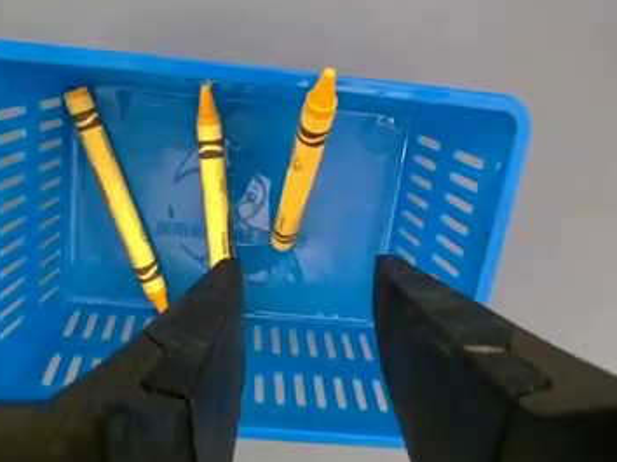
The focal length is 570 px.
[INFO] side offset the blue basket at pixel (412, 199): right: 4.5 centimeters
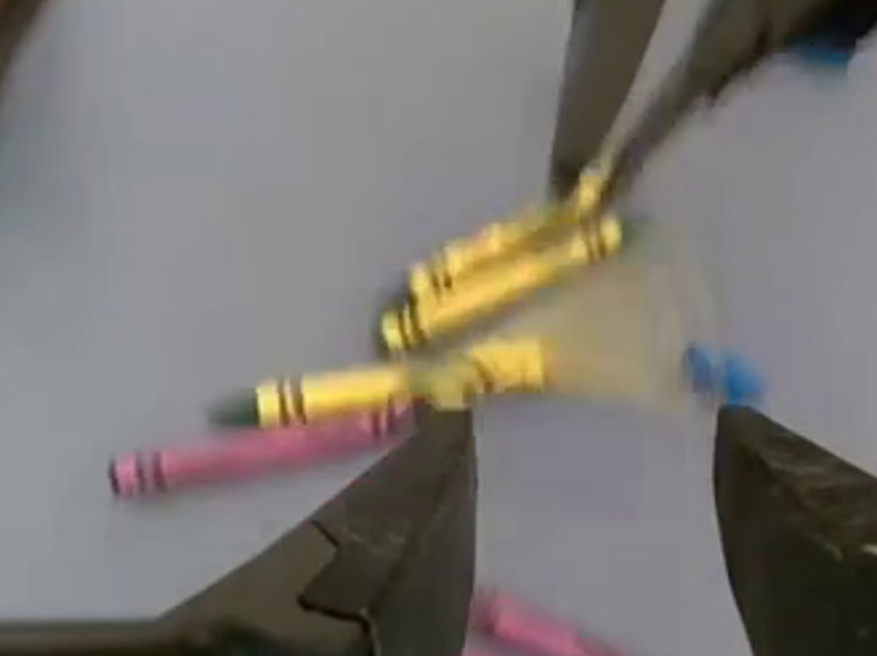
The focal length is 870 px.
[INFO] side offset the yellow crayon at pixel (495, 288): left: 1.6 centimeters
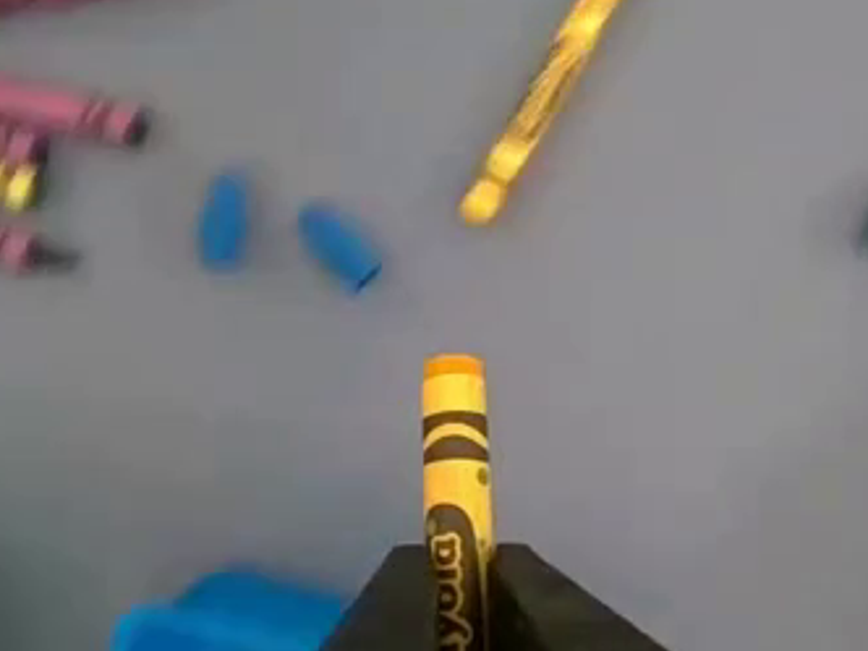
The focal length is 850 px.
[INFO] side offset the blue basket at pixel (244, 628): left: 4.2 centimeters
